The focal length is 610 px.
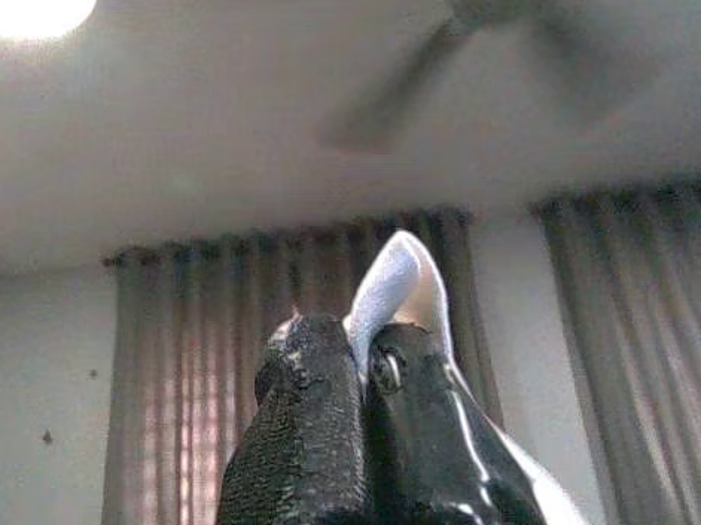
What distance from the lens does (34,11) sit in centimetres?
98.0

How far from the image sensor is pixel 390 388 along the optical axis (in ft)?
0.237

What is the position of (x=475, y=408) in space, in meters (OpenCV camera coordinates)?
(0.014, 0.017, 0.070)

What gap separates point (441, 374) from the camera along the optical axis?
0.073 metres

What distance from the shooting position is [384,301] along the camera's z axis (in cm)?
8.9

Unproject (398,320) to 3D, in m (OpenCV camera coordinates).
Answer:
(0.007, 0.009, 0.090)

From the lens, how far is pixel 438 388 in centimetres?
7.0

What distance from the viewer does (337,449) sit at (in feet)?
0.199

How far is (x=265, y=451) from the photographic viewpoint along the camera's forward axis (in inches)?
2.46

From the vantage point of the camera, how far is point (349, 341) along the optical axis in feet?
0.269

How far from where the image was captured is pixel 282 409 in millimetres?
67

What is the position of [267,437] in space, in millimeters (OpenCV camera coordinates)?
(-9, 19, 64)
